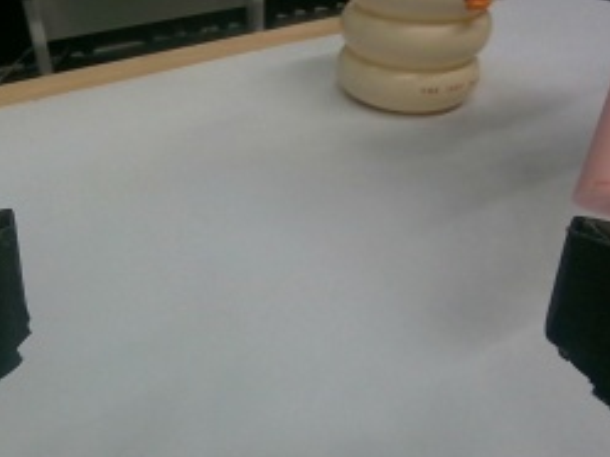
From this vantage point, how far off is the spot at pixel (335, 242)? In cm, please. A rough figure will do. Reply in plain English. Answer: In this image, the depth of the spot at pixel (335, 242) is roughly 27 centimeters.
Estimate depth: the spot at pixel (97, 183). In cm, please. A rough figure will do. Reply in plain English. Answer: In this image, the depth of the spot at pixel (97, 183) is roughly 30 centimeters.
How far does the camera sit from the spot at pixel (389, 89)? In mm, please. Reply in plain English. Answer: In camera coordinates, the spot at pixel (389, 89) has a depth of 374 millimeters.
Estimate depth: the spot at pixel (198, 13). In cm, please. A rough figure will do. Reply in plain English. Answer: The camera is separated from the spot at pixel (198, 13) by 179 centimeters.
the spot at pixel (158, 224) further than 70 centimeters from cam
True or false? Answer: false
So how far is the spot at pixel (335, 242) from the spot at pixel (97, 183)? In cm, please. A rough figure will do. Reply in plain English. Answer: The estimated distance from the spot at pixel (97, 183) to the spot at pixel (335, 242) is 15 centimeters.
